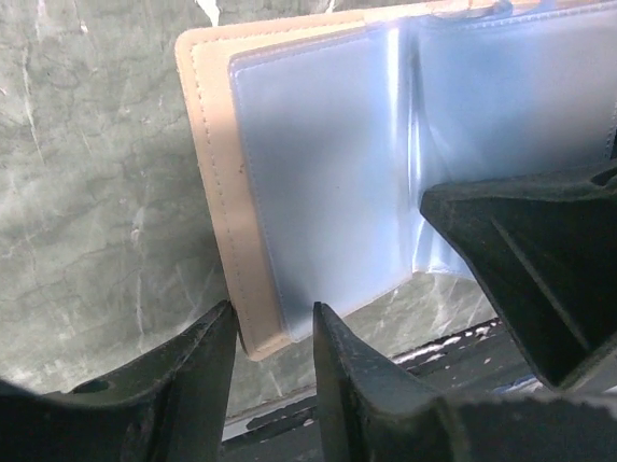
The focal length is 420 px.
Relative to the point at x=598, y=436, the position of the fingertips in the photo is higher.
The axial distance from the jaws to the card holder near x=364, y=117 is 4.8 centimeters.
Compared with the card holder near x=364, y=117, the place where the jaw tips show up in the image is lower.
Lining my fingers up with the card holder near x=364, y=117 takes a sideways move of 2.3 centimeters right.
